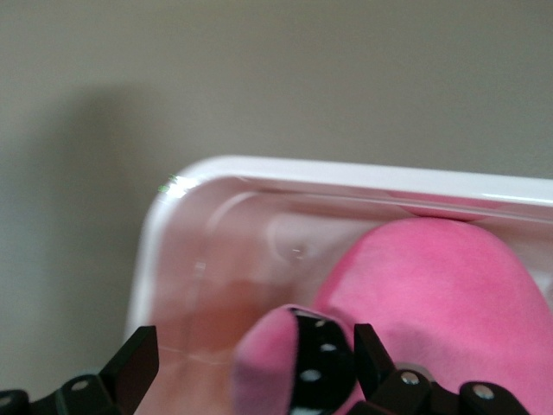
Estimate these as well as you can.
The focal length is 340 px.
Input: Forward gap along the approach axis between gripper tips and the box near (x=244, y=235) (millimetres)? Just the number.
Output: 137
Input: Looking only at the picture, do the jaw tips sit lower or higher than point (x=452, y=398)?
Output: higher
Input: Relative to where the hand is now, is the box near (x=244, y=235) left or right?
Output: left
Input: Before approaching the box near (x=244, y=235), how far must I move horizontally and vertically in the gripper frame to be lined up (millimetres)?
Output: 18 to the left, 20 up
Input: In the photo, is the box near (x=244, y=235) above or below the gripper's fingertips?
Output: above
